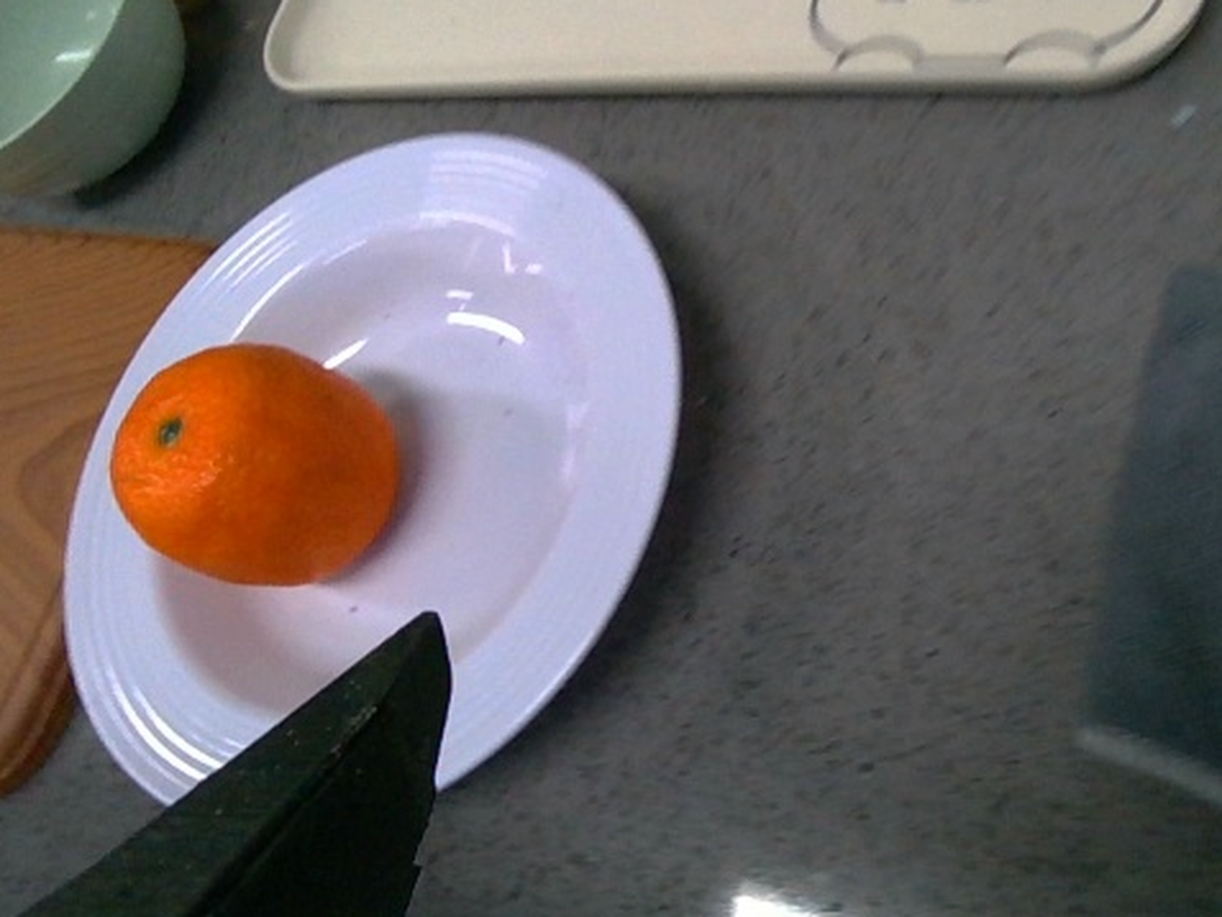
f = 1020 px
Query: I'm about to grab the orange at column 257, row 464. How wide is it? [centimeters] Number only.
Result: 7.7
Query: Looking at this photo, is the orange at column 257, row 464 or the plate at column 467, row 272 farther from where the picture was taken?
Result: plate
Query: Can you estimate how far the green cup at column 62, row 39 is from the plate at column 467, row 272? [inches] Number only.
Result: 11.6
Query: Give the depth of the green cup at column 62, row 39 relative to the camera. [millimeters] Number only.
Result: 482
